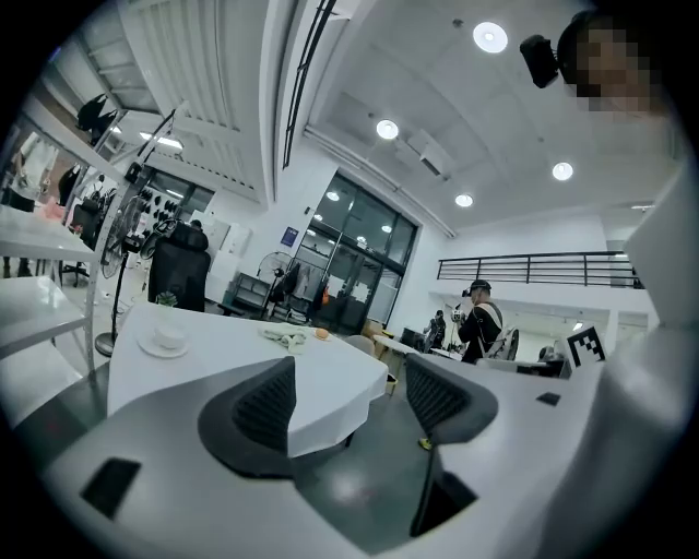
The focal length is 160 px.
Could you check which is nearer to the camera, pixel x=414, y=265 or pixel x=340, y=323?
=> pixel x=340, y=323
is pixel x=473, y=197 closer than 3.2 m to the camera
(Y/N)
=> N
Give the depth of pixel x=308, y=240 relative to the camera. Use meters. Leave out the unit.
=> 4.14
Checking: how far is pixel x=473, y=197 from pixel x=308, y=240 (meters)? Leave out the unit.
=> 5.40
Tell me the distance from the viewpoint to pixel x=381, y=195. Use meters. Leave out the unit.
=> 4.79
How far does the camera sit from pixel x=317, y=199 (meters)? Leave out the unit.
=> 3.99
